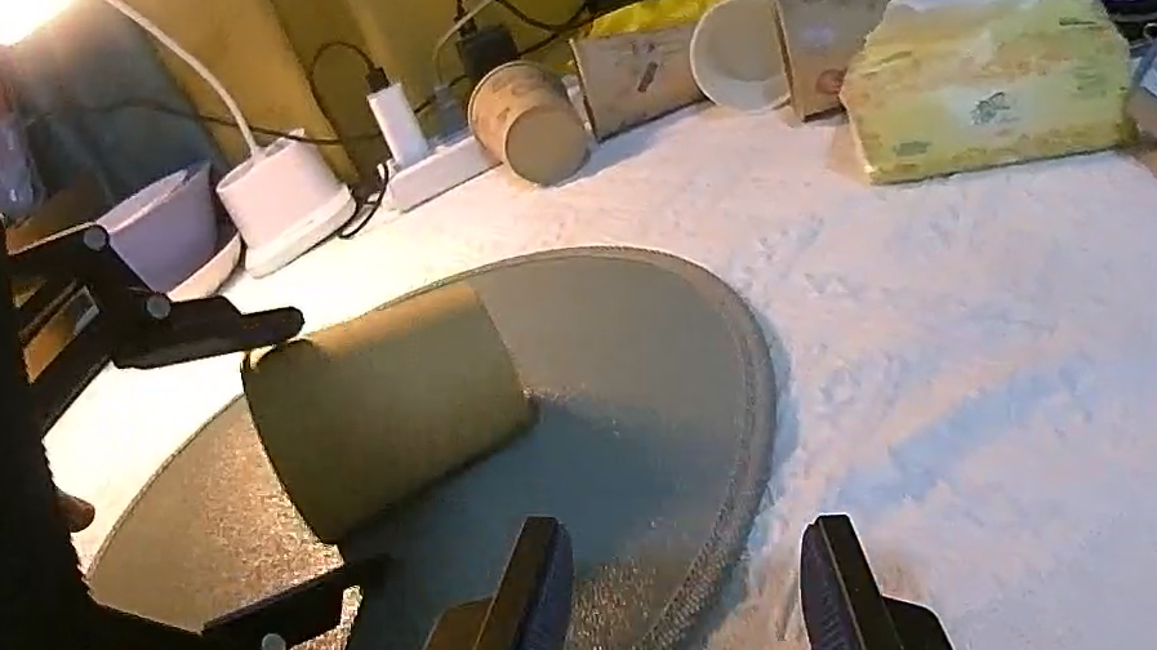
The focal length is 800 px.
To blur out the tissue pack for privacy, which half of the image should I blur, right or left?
right

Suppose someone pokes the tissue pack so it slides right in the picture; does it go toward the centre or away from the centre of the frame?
away from the centre

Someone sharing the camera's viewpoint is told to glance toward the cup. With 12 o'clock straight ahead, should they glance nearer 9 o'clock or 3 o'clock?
9 o'clock

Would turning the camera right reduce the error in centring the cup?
no

